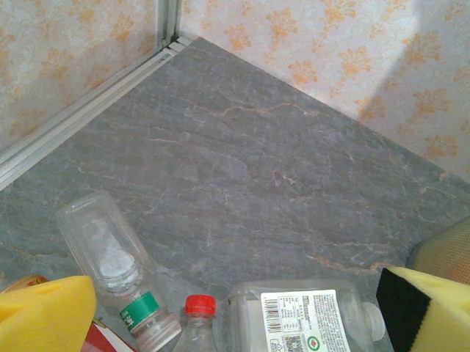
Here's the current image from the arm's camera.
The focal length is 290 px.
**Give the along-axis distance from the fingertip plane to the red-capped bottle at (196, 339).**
That'd be 4.1in.

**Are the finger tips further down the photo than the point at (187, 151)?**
Yes.

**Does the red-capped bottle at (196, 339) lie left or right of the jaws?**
Left.

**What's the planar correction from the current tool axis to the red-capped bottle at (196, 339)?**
It's 1.4in left and 7.1in down in the gripper's frame.

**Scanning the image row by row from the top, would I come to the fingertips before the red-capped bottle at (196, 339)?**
Yes.

